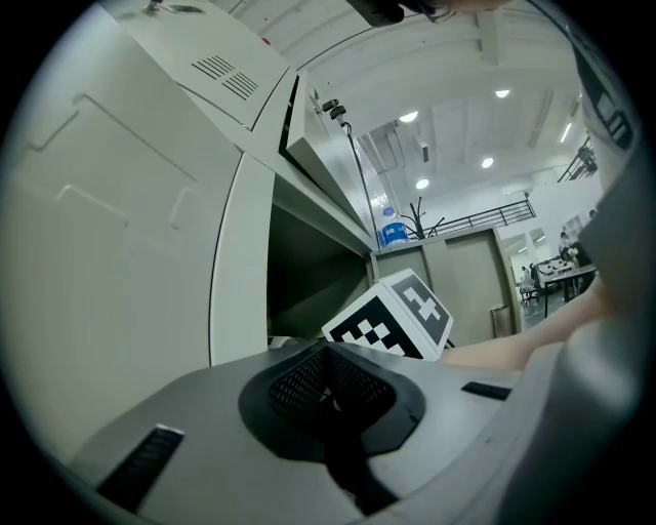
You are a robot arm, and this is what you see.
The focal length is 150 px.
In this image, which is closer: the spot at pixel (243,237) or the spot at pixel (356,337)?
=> The spot at pixel (243,237)
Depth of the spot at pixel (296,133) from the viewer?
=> 4.7 inches
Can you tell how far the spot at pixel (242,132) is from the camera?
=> 3.5 inches
